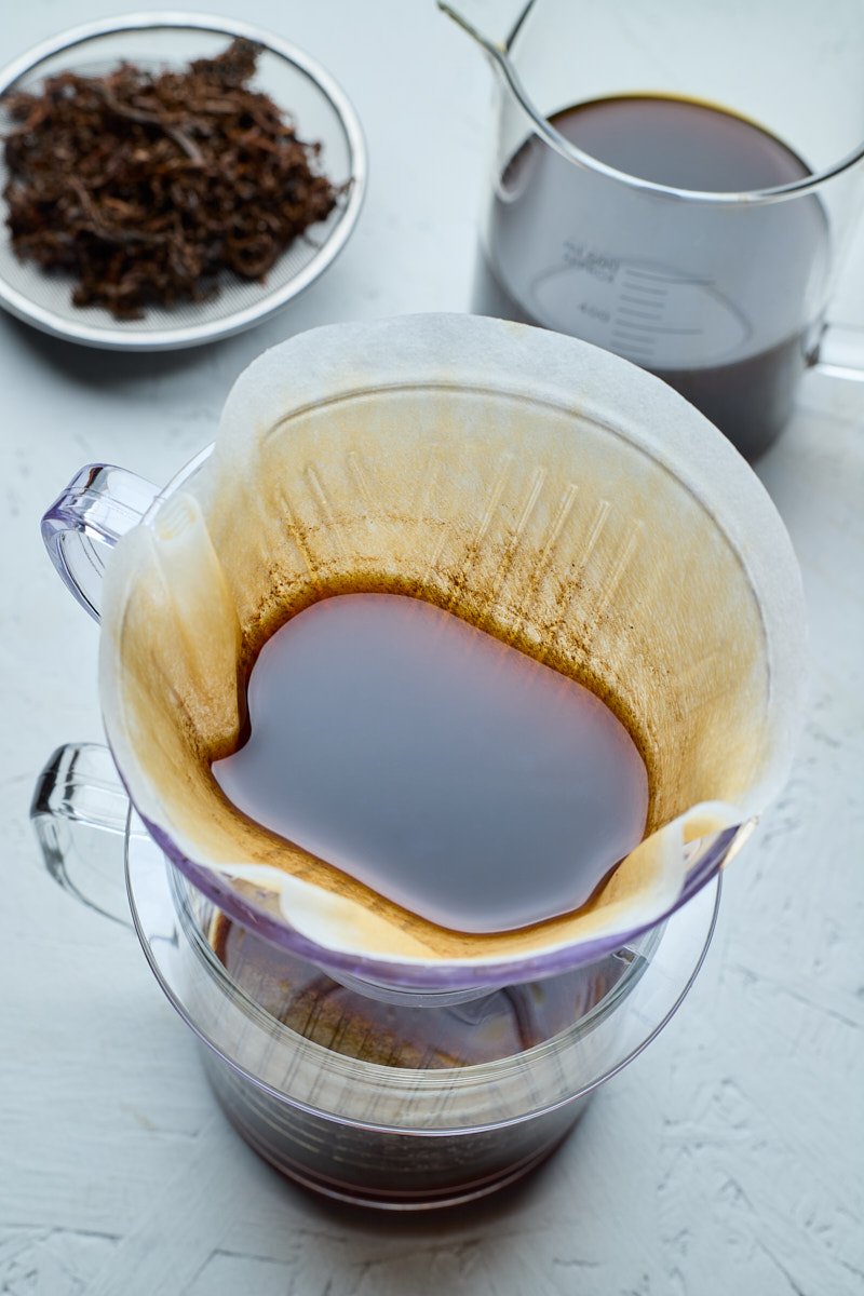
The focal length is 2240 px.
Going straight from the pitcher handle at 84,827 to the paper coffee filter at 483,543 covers 10.5 cm.
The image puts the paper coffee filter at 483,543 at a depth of 48.1 cm.
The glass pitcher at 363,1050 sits 46.6 cm from the camera.
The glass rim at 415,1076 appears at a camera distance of 45.7 cm.
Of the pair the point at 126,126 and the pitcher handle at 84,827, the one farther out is the point at 126,126.
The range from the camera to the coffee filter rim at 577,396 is 44.7 cm.
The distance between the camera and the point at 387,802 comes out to 46.9 cm.
